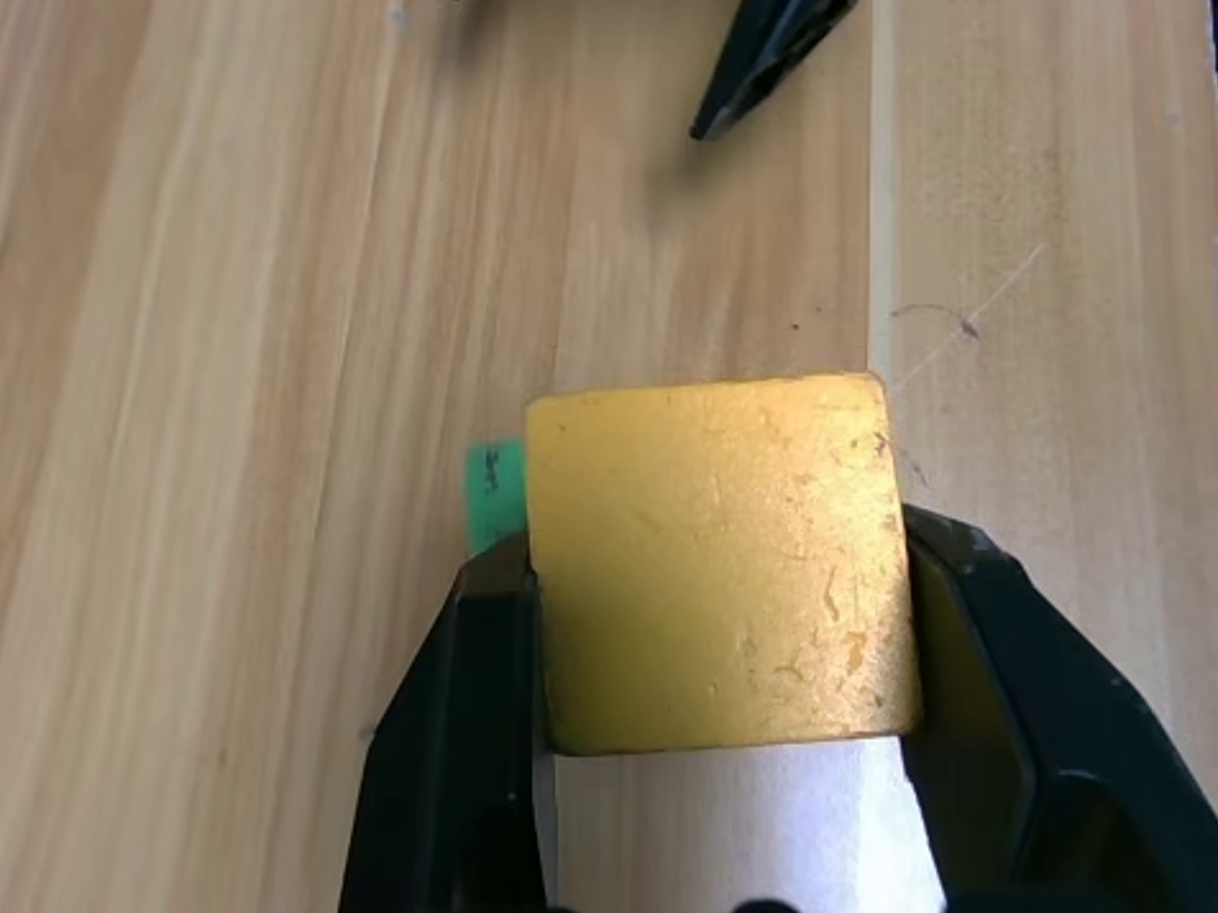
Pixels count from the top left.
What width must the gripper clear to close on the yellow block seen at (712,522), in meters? 0.039 meters
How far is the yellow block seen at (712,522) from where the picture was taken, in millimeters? 110 millimeters
